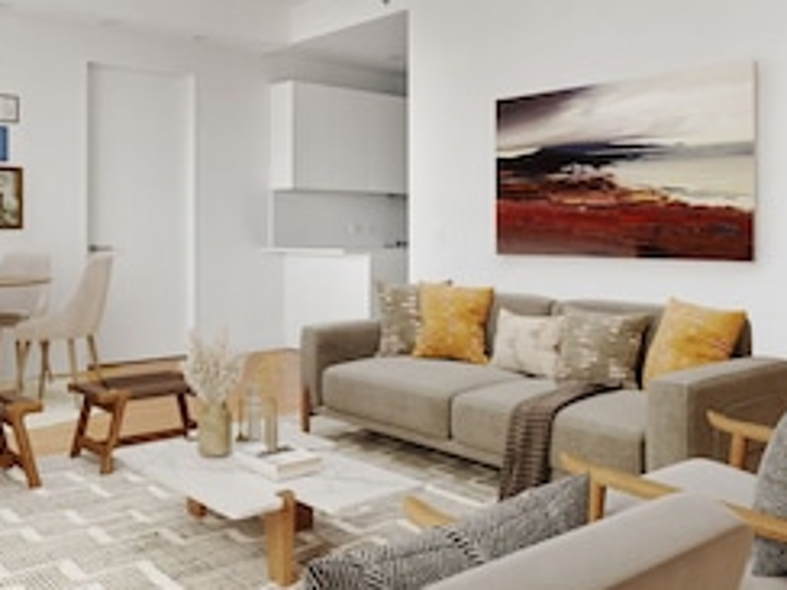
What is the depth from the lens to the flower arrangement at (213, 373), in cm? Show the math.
Opposite edges: (214, 332), (214, 405)
True size across the view ≈ 25.8 cm
Size in the image = 405 - 332 = 73 px
Focal length ≈ 880 px
Distance from the camera = focal length · true size / size in the image = 880 · 25.8 / 73 = 311.0 cm
